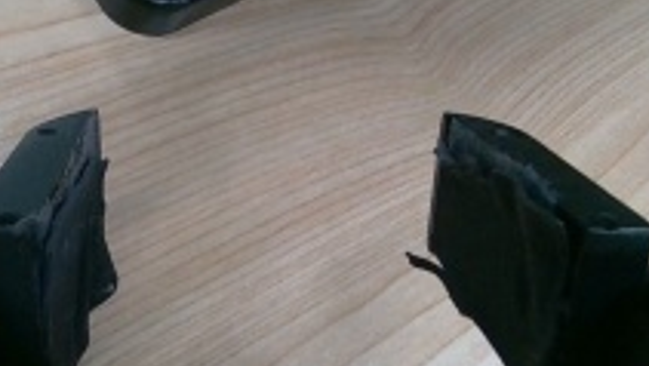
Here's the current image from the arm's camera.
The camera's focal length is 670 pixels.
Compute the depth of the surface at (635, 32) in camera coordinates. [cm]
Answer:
23.0 centimetres
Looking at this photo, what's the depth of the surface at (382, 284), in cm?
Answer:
15.9 centimetres
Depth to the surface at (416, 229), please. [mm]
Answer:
168 millimetres
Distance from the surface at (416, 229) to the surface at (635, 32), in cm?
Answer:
11.4 centimetres
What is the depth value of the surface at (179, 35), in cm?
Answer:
15.0 centimetres
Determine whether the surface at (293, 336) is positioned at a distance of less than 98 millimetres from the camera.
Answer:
no
